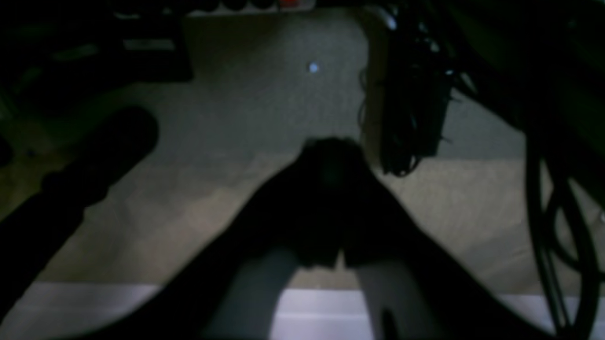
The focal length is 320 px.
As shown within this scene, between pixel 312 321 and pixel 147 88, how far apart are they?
30.33 inches

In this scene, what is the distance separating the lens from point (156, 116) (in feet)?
2.373

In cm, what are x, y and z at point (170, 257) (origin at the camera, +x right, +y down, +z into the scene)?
(-41.6, 27.7, 101.7)

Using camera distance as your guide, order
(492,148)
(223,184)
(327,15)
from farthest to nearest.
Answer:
(223,184) > (492,148) > (327,15)

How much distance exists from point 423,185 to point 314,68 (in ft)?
1.253

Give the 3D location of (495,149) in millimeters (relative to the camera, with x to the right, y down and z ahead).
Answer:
(433, -46, 679)

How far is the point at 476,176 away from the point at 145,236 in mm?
934

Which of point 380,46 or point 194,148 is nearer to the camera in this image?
point 380,46

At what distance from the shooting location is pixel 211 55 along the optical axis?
63.0 centimetres

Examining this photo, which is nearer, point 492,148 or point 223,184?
point 492,148

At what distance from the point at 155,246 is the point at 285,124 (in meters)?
0.601

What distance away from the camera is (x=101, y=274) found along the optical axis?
3.617ft

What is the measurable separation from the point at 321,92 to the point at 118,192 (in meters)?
0.606

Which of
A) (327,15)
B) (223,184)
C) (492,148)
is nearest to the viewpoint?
(327,15)

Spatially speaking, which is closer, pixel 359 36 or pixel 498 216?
pixel 359 36

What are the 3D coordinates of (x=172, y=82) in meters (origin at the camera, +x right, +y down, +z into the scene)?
(-0.248, -0.168, 0.622)

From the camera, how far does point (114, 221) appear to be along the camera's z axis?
3.064ft

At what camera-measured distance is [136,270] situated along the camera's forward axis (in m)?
1.079

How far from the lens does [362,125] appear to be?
68.9 cm

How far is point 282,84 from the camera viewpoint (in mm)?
655

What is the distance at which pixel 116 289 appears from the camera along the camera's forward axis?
103.7cm

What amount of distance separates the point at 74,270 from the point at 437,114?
1.226 m

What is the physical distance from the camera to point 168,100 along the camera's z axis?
699mm
